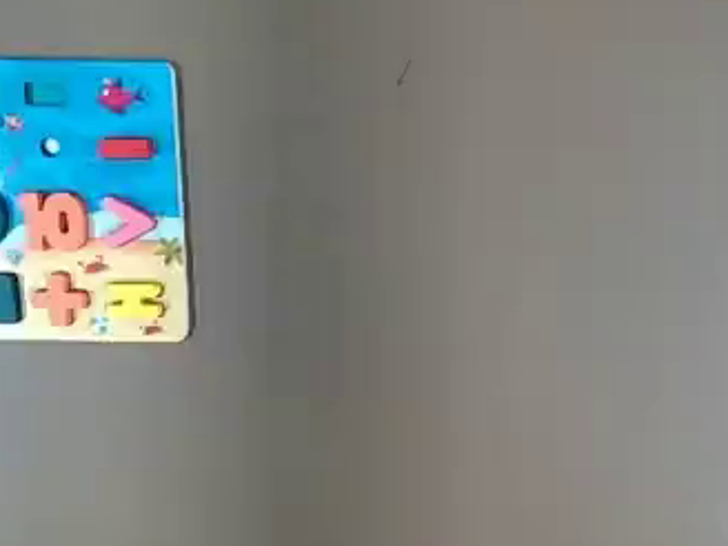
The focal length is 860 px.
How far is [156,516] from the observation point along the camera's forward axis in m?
0.61

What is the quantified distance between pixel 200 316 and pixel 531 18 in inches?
11.15

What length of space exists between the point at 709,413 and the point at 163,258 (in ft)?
1.21

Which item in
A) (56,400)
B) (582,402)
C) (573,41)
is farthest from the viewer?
(56,400)

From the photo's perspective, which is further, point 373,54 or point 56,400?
point 56,400

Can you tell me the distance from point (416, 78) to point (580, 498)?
0.30 metres

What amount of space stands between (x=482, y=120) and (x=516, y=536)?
28.0 cm

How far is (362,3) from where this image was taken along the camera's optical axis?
0.53 meters

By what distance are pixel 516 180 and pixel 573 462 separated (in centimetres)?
19.2

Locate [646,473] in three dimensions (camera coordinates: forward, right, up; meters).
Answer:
(0.554, 0.190, -0.135)

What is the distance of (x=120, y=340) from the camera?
1.927ft

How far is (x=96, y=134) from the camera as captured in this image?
0.56m

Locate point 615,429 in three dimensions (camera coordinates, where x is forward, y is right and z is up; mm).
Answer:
(552, 168, -104)

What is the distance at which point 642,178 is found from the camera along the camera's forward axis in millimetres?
523

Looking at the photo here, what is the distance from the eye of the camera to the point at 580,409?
55.4 centimetres

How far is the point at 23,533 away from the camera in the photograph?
626 mm

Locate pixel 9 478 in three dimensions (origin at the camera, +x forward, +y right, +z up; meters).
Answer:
(0.619, -0.238, -0.140)

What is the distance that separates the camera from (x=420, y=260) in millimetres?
554

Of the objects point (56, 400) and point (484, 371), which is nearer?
point (484, 371)

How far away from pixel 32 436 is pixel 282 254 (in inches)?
8.44

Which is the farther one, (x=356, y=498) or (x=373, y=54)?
(x=356, y=498)

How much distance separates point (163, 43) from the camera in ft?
1.81

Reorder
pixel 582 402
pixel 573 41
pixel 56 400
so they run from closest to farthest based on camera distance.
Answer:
pixel 573 41 → pixel 582 402 → pixel 56 400
